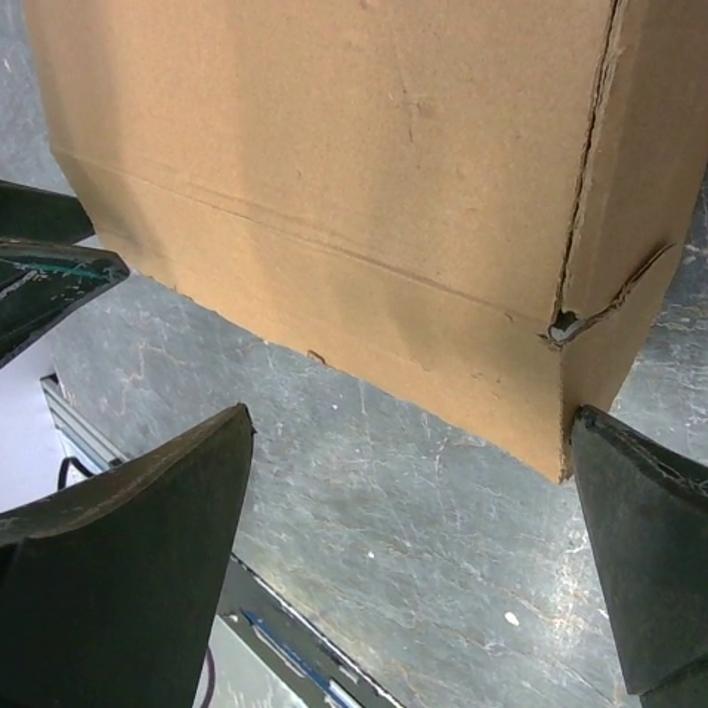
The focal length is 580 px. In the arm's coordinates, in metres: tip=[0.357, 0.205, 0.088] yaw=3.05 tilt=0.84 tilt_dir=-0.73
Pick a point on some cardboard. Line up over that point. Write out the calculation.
Cardboard: pixel (433, 194)
Going straight down, the gripper lands at: (453, 394)
Error right in the picture ≈ 0.000 m
Error up in the picture ≈ 0.055 m
Picture right, in the arm's axes = (cos(yaw), sin(yaw)) = (cos(3.05), sin(3.05)) = (-0.996, 0.091)
Picture up, in the arm's axes = (-sin(yaw), cos(yaw)) = (-0.091, -0.996)
Move = error right * picture right + error up * picture up = 0.000 * (-0.996, 0.091) + 0.055 * (-0.091, -0.996) = (-0.005, -0.055) m
Goal = tip + move = (0.357, 0.205) + (-0.005, -0.055) = (0.352, 0.150) m
Length of the move = sqrt((-0.005)^2 + (-0.055)^2) = 0.055 m
Lined up already (within 0.02 m)? 0.055 >= 0.02, so no
